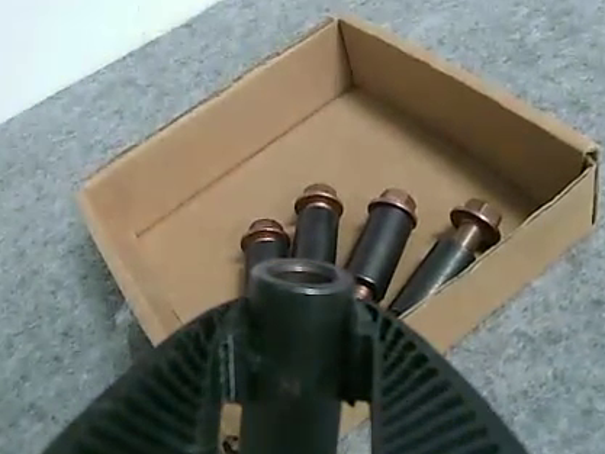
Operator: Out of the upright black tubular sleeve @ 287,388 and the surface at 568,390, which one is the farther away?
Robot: The surface at 568,390.
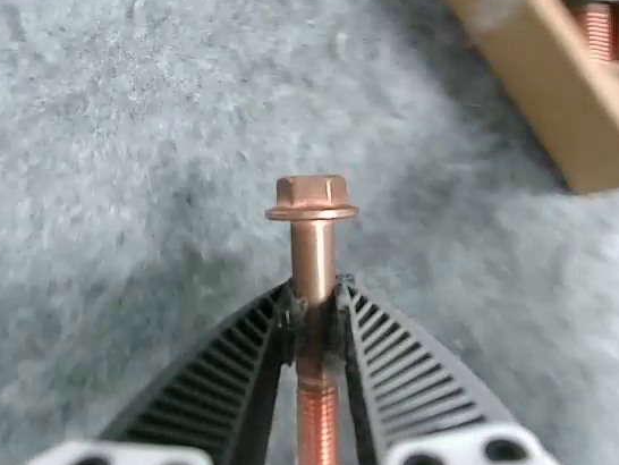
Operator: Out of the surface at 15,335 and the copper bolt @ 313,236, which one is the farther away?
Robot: The surface at 15,335.
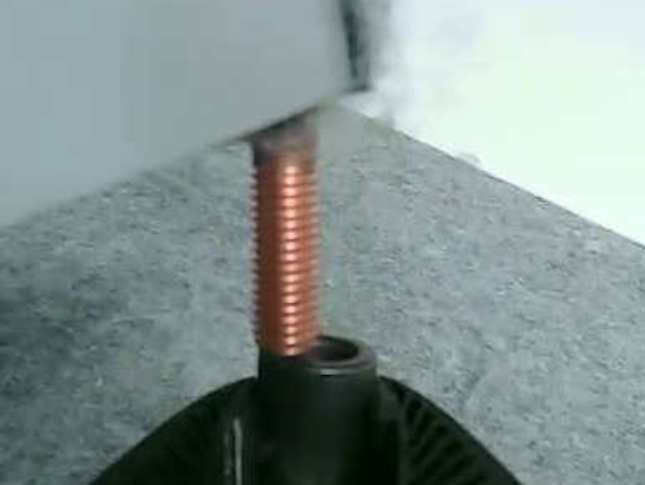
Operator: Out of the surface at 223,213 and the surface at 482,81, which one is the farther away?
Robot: The surface at 482,81.
